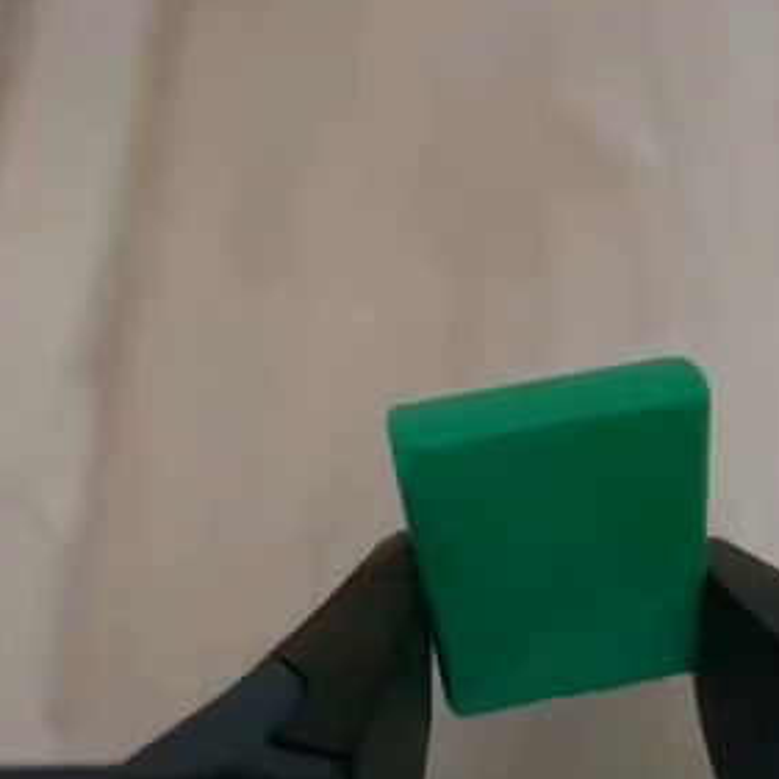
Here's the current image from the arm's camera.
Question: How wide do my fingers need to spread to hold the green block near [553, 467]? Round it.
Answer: roughly 0.03 metres

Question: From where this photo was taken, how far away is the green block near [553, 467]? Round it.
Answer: roughly 0.09 metres

